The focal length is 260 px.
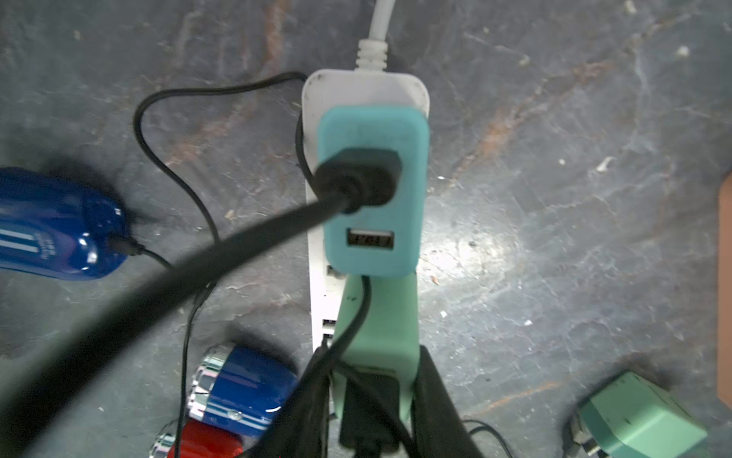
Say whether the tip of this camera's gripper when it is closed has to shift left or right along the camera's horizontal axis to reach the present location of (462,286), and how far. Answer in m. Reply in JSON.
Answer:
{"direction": "right", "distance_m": 0.056}

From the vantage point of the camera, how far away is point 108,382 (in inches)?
8.72

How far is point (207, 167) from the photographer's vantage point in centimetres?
14.1

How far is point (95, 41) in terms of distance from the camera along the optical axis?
123 mm

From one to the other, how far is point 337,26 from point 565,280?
173 mm

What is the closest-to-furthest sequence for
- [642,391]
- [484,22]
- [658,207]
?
[484,22] → [658,207] → [642,391]

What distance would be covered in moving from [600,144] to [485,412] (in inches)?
7.30

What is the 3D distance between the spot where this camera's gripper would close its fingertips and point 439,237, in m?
0.076

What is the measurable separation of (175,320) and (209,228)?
84mm

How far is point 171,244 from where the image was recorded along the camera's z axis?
162 mm

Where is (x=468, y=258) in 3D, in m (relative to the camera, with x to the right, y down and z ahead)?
(0.057, 0.020, 0.148)

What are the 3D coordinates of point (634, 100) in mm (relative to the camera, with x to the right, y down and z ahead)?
(118, -51, 113)

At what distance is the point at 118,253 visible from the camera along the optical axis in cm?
15.0

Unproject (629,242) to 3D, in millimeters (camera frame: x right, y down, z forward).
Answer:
(139, 10, 137)

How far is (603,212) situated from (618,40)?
0.239 feet

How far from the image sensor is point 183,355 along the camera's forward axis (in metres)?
0.199

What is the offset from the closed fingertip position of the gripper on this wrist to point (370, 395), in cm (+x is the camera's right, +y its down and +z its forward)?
(0.0, -0.6, -2.5)

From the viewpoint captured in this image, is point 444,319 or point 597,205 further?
point 444,319

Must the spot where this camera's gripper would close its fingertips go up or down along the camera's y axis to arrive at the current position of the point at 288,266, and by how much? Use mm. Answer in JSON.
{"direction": "up", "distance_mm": 24}

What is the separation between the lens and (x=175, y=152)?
140mm

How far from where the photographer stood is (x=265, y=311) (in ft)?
0.576

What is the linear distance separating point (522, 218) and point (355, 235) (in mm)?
106

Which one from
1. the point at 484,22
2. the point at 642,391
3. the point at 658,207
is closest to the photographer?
the point at 484,22

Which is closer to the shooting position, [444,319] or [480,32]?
[480,32]

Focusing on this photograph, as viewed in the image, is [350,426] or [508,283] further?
[508,283]

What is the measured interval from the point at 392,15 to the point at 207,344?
23.1cm

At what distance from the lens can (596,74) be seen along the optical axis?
0.363ft
